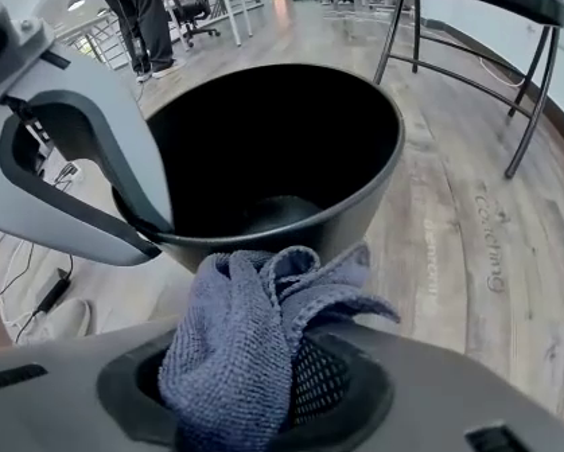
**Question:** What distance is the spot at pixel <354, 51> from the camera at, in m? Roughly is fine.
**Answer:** I'd say 0.90 metres.

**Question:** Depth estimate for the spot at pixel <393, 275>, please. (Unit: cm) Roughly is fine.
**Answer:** Looks like 32 centimetres.

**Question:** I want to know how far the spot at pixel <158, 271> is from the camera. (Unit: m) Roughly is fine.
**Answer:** I'd estimate 0.35 metres.

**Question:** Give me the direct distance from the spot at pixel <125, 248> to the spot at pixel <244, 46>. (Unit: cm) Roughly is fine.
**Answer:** The distance is about 184 centimetres.

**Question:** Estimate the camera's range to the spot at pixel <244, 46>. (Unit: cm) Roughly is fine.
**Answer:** It's about 123 centimetres away.

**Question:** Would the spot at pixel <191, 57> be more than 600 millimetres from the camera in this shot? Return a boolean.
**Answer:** true

